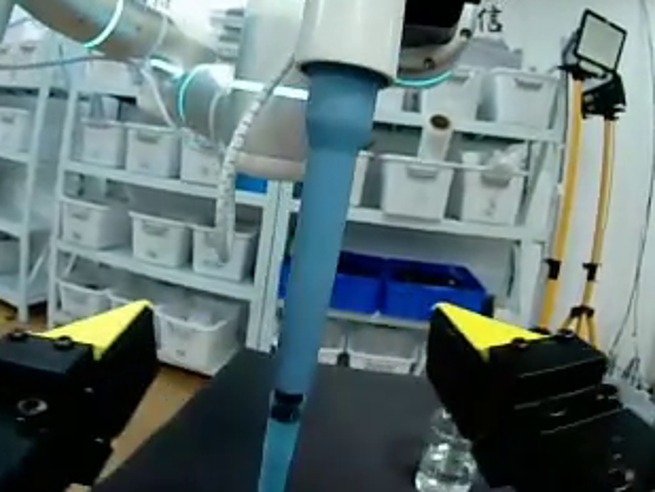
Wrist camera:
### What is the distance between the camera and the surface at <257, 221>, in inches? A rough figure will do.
91 in

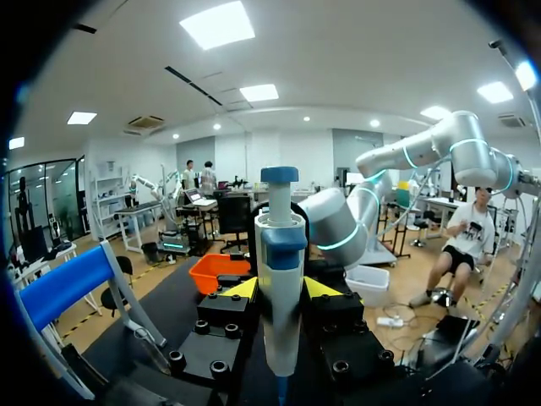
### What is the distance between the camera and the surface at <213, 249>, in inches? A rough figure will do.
106 in

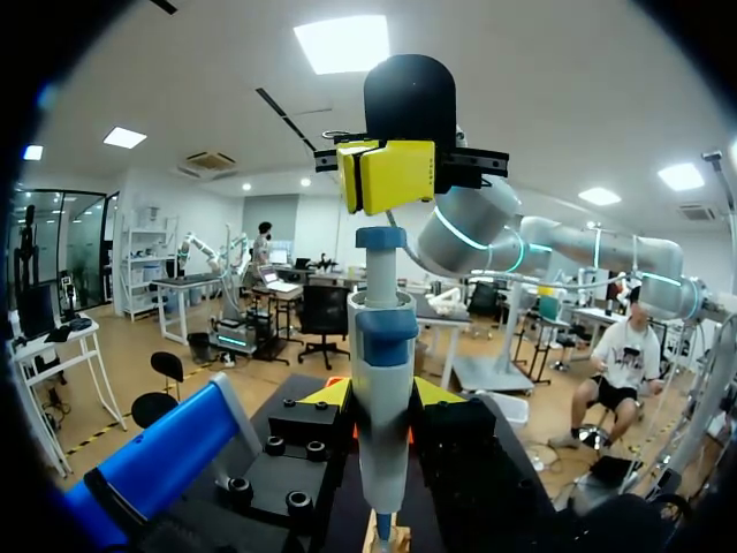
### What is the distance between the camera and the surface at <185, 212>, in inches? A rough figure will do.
142 in

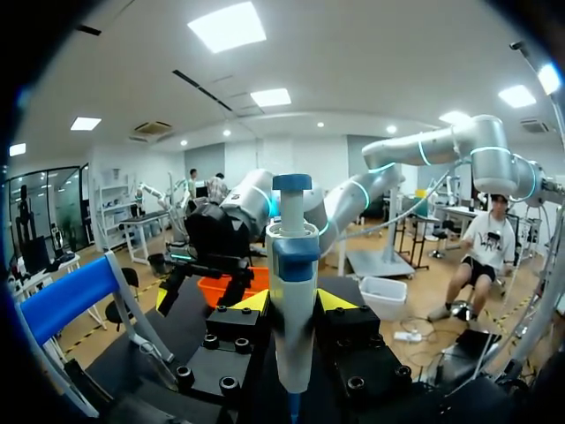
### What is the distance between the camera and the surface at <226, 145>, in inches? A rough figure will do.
208 in

